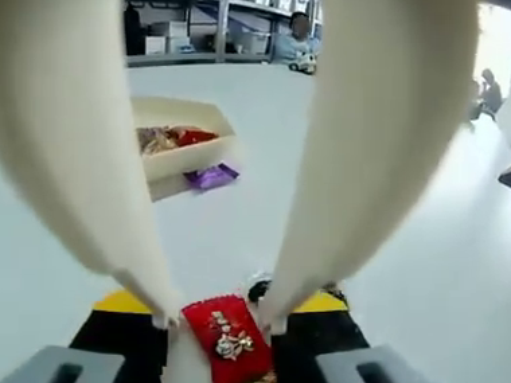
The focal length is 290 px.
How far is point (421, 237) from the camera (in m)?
0.180
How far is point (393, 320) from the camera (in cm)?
11.5
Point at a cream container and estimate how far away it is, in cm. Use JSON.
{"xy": [186, 153], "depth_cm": 23.0}
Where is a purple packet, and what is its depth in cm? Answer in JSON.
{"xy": [213, 176], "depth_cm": 23.5}
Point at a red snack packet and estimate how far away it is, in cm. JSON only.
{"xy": [227, 339], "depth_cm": 10.1}
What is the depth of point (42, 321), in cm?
10.3
